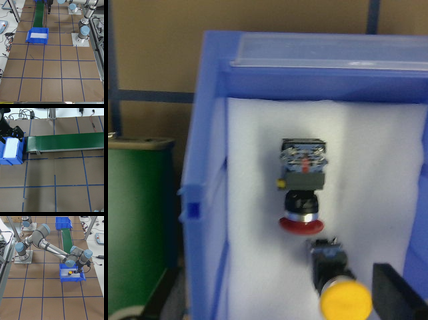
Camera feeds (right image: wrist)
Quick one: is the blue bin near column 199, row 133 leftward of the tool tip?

yep

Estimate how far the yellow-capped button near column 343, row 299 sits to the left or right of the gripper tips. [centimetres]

5.3 cm to the right, approximately.

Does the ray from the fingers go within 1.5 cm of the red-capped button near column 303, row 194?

nope

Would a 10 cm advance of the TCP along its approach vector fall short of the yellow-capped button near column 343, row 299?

nope

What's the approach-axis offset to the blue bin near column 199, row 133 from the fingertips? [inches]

1.3 in more.

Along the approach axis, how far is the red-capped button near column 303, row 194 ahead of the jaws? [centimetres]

Approximately 9.9 cm.

